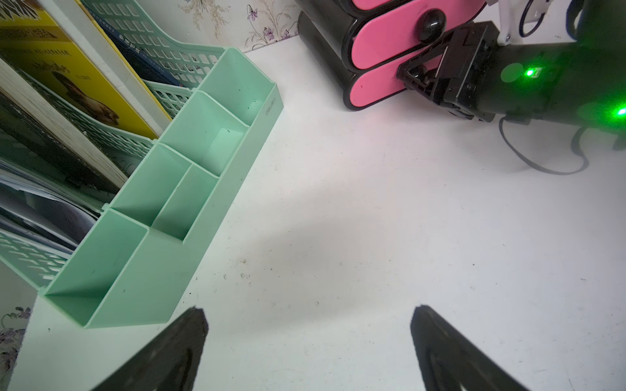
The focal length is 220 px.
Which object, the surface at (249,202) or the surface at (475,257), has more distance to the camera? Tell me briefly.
the surface at (249,202)
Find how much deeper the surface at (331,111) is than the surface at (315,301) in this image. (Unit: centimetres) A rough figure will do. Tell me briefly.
Just about 11 centimeters.
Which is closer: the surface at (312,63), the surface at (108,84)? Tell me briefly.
The surface at (108,84) is closer to the camera.
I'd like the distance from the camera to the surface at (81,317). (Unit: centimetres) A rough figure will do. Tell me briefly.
Approximately 18 centimeters.
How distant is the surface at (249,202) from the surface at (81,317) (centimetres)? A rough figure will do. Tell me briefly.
My estimate is 18 centimeters.
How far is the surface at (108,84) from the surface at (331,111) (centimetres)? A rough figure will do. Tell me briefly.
It comes to 28 centimeters.
